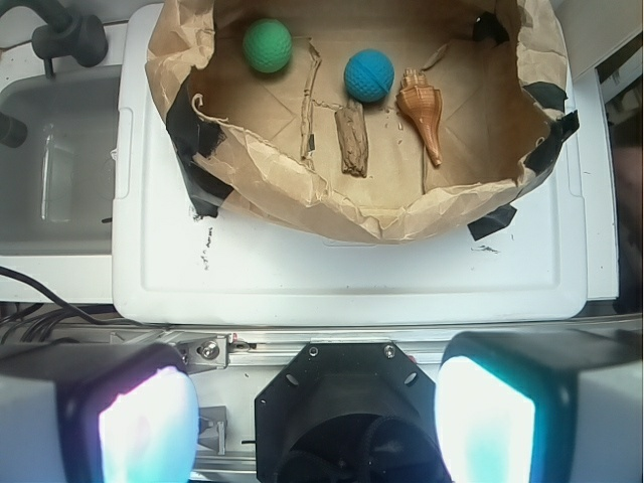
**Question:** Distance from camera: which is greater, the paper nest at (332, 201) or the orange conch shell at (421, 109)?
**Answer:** The orange conch shell

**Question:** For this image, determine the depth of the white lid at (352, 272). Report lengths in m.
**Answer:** ~0.276 m

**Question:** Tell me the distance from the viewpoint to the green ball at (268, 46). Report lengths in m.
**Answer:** ~0.258 m

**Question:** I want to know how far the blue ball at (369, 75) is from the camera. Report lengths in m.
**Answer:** ~0.258 m

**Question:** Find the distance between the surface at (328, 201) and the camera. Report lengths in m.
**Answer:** ~0.167 m

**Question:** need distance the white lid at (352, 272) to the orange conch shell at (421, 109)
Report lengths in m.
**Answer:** ~0.145 m

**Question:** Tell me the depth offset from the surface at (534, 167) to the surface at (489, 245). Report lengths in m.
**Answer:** ~0.113 m

